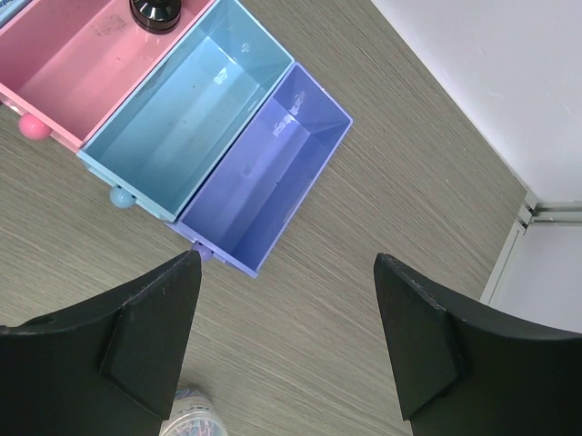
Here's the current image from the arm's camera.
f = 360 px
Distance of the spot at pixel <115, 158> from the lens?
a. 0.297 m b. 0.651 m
a
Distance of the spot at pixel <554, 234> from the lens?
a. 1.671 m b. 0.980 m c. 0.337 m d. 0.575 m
d
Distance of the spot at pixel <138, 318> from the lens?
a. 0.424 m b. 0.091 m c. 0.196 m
b
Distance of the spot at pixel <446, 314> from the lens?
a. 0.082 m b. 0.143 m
a
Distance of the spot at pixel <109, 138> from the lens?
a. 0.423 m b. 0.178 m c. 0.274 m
c
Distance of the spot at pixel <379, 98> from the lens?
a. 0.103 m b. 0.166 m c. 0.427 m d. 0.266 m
c
